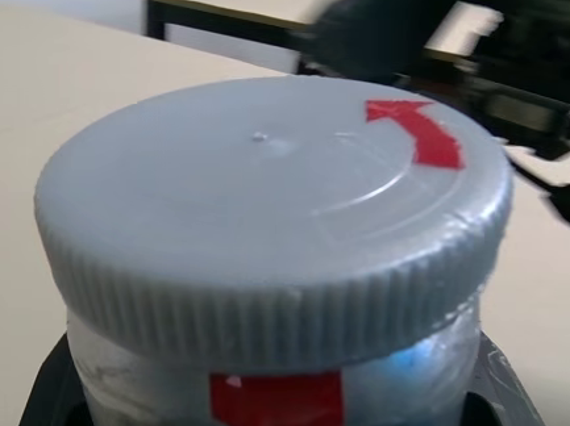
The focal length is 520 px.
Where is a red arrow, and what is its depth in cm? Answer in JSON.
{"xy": [436, 149], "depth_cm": 6.8}
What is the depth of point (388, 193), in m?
0.060
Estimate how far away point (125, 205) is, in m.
0.061
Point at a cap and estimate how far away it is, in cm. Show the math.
Location: (292, 224)
Edge pixels: (38, 224), (503, 224)
Size in the image = 503 − 38 = 465 px
Physical size ≈ 5.5 cm
Depth = focal length × physical size ÷ size in the image = 520 × 5.5 ÷ 465 = 6.2 cm
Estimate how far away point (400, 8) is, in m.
0.178
